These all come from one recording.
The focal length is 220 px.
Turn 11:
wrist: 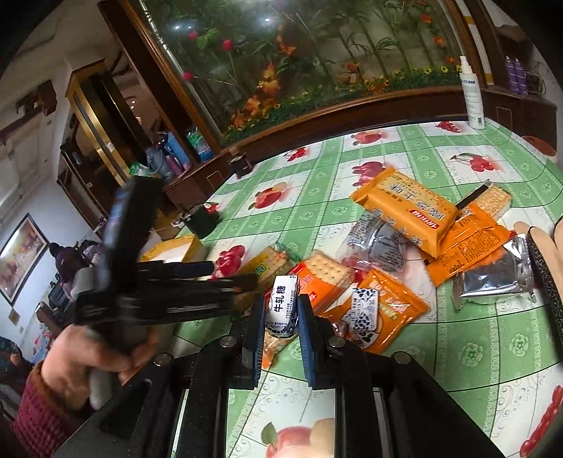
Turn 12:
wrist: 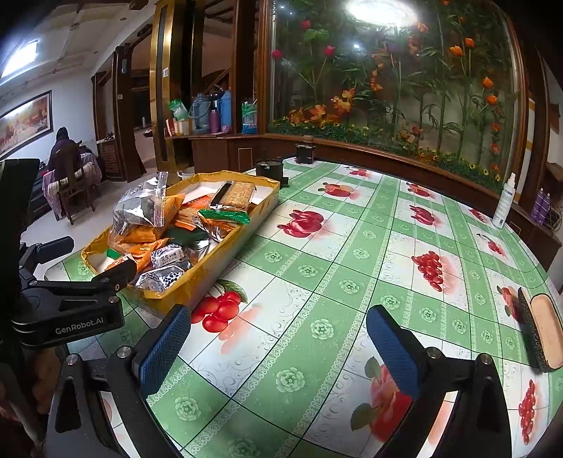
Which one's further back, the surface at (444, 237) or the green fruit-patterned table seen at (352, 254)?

the surface at (444, 237)

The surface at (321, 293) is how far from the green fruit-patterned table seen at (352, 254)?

0.088 meters

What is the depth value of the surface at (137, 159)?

2.960 meters

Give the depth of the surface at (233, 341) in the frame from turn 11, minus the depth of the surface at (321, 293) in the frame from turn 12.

-0.149 meters

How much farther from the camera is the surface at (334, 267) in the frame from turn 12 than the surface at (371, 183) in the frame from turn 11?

0.064 meters

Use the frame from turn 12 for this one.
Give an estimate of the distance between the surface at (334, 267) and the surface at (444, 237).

0.263 meters

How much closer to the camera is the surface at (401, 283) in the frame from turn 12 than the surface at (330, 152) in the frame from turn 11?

0.241 meters

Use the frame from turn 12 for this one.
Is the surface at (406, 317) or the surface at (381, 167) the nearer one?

the surface at (406, 317)

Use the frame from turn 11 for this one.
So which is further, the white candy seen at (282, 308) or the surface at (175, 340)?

the surface at (175, 340)

